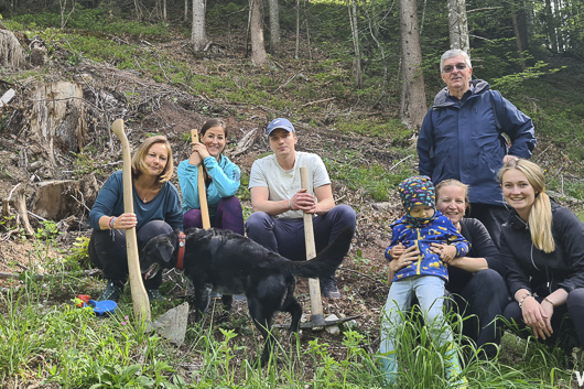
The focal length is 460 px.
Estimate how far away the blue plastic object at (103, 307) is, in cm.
364.5
